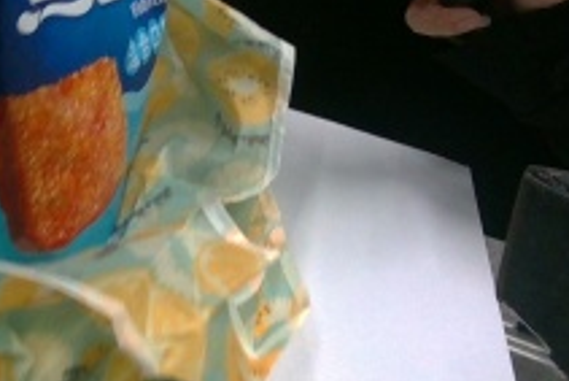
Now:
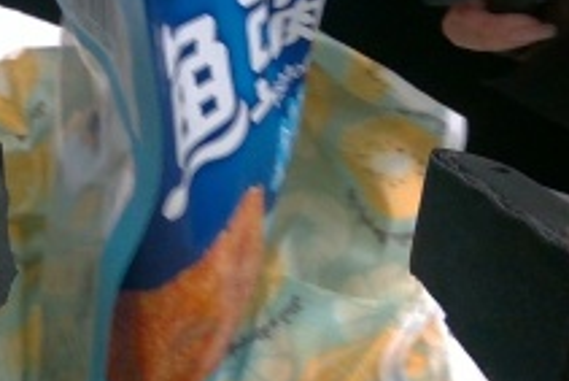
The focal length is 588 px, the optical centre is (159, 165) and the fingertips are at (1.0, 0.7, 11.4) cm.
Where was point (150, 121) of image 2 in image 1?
out of view
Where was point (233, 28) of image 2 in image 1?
out of view
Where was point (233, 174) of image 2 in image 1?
[83, 32]
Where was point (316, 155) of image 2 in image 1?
[196, 92]
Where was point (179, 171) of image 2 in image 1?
[30, 6]
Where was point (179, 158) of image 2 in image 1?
out of view
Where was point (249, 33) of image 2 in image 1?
out of view
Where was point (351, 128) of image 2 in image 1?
[216, 61]
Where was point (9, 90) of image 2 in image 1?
out of view
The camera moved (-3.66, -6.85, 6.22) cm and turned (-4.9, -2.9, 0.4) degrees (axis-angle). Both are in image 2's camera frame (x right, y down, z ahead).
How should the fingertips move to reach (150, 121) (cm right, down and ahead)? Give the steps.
Match in image 1: out of view, so can't triangulate
Depth by eye ≈ 11.2 cm
Right of the camera = (x - centre x) · depth / focal length = (150 - 159) · 11.2 / 588 = -0.2 cm
Down from the camera = (y - centre y) · depth / focal length = (121 - 165) · 11.2 / 588 = -0.8 cm
Offset = (right, down, depth) - fingertips = (-0.2, -0.8, 11.2) - (1.0, 0.7, 11.4) = (-1.2, -1.5, -0.2) cm
Would closing now pinch that exact spot? maybe
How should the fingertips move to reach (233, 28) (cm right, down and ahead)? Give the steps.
Match in image 1: out of view, so can't triangulate
Depth by eye ≈ 14.0 cm
Right of the camera = (x - centre x) · depth / focal length = (233 - 159) · 14.0 / 588 = 1.8 cm
Down from the camera = (y - centre y) · depth / focal length = (28 - 165) · 14.0 / 588 = -3.3 cm
Offset = (right, down, depth) - fingertips = (1.8, -3.3, 14.0) - (1.0, 0.7, 11.4) = (0.8, -4.0, 2.6) cm
Would closing now pinch that exact spot? no
